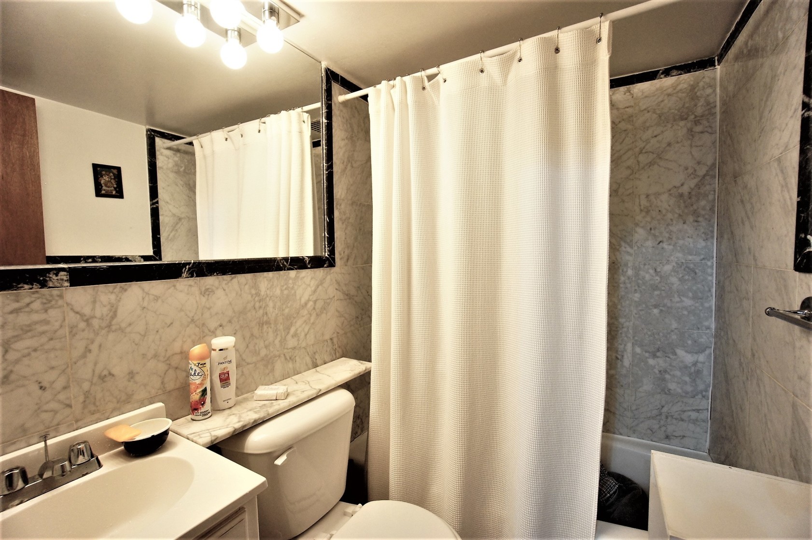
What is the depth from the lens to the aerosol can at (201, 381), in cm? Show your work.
Opposite edges: (199, 344), (201, 420)
Physical size across the line of sight ≈ 22.5 cm
Size in pixels = sqrt((201 - 199)^2 + (420 - 344)^2) = 76 px
Focal length ≈ 340 px
Distance = focal length * physical size / size in pixels = 340 * 22.5 / 76 = 100.7 cm
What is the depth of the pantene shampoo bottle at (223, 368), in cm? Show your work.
Opposite edges: (223, 336), (223, 409)
Physical size across the line of sight ≈ 23.0 cm
Size in pixels = 409 - 336 = 73 px
Distance = focal length * physical size / size in pixels = 340 * 23.0 / 73 = 107.1 cm
